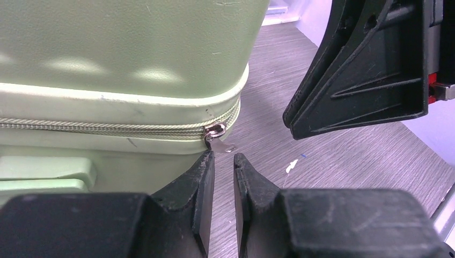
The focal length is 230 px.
Input: Moving the center of a region of interest from the luggage located at (124, 71) over to the zip located at (207, 131), is the horizontal move to the right or left?
Output: Right
Input: The gripper is over the luggage located at (124, 71) and must go to the zip located at (207, 131). Which way across the image should it move, right or left?
Output: Right
